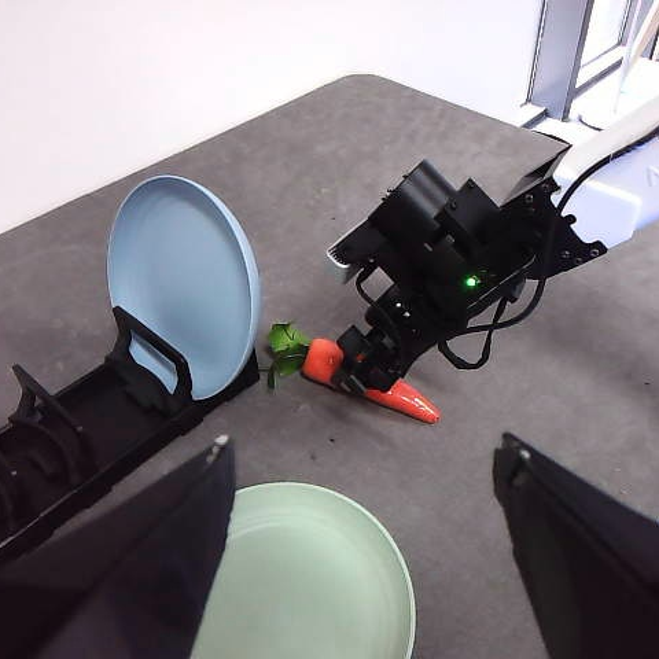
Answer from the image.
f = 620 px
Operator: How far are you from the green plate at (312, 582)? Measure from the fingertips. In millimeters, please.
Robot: Roughly 370 mm.
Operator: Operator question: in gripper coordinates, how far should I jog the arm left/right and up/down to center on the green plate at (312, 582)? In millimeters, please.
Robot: 40 mm left, then 266 mm down.
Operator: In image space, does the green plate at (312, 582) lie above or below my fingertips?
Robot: Below.
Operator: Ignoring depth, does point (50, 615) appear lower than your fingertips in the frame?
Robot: Yes.
